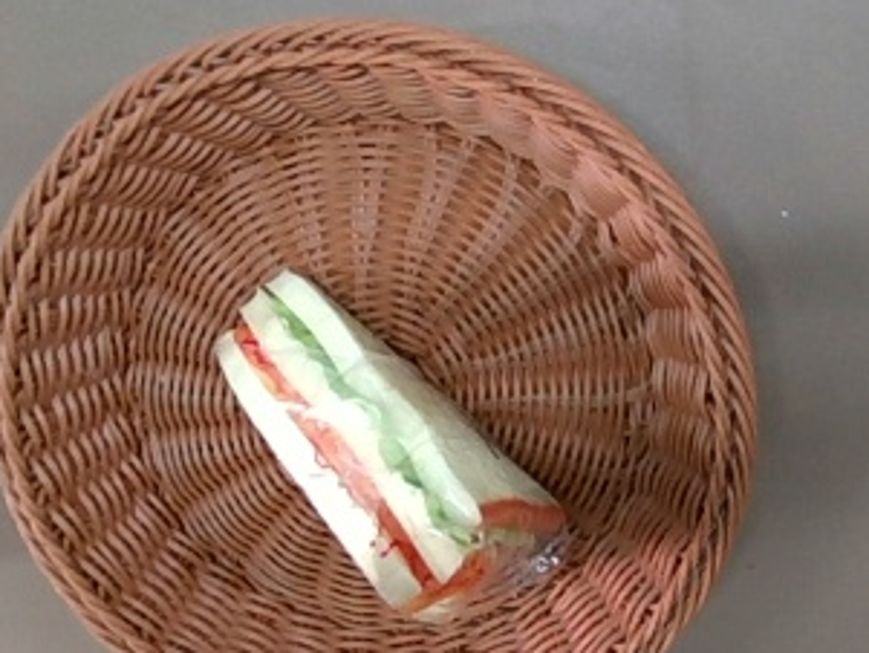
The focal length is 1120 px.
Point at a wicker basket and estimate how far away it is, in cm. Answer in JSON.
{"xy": [472, 206], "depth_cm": 44.3}
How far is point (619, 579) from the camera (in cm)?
45.9
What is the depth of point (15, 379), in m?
0.429
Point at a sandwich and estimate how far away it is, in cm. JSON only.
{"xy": [440, 518], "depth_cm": 36.3}
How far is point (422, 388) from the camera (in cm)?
41.4
